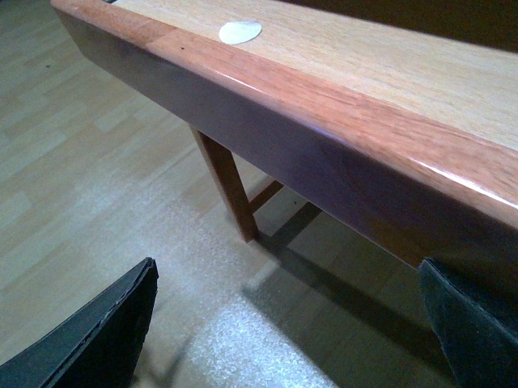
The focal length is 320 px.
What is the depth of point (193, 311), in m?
0.81
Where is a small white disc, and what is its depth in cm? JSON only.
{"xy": [240, 31], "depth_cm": 19.0}
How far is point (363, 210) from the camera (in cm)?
10.6
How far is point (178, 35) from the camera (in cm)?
14.6
